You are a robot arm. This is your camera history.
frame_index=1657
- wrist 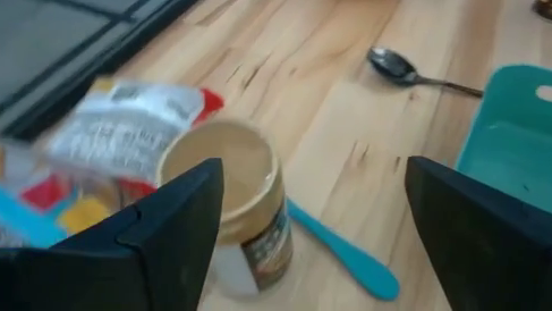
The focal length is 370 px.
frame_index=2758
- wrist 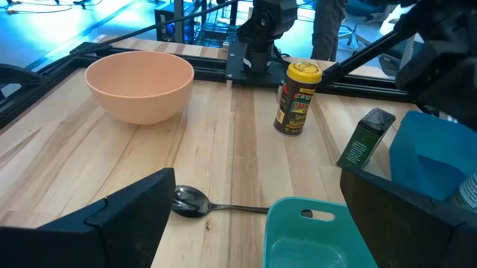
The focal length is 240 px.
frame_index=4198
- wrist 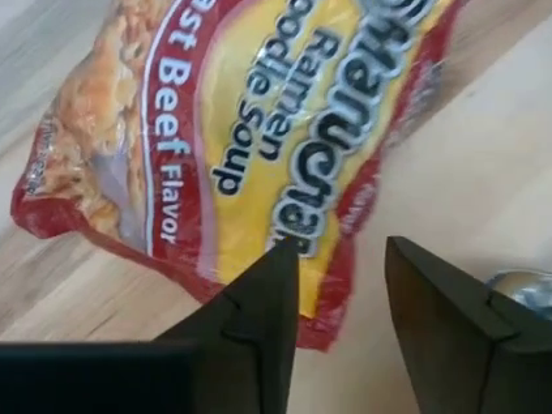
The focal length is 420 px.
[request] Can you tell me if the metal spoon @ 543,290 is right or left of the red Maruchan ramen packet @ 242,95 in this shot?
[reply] right
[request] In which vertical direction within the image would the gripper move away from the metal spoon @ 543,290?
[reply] up
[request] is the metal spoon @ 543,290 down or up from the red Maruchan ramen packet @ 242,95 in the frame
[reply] down
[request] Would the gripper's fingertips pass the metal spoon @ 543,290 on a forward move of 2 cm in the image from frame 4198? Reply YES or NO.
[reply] NO
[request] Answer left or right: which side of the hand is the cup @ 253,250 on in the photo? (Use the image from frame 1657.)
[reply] left
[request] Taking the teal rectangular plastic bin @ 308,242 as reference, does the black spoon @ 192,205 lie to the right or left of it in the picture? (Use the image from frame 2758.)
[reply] left
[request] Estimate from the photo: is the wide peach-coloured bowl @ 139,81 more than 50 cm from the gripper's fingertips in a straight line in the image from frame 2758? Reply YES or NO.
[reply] NO
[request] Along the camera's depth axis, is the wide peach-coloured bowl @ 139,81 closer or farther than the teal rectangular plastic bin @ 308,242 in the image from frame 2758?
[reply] farther
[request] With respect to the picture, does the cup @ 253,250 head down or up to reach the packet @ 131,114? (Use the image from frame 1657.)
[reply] up
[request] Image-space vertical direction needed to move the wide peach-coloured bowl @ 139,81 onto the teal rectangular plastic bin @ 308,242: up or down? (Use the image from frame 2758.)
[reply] down
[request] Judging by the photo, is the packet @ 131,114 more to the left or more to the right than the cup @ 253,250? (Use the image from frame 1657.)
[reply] left
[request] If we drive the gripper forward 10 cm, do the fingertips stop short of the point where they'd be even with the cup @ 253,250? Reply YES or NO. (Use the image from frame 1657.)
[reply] NO
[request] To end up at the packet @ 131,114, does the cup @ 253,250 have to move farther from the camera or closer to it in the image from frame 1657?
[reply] farther
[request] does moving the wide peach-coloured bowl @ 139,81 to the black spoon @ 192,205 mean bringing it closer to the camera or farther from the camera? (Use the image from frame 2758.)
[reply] closer
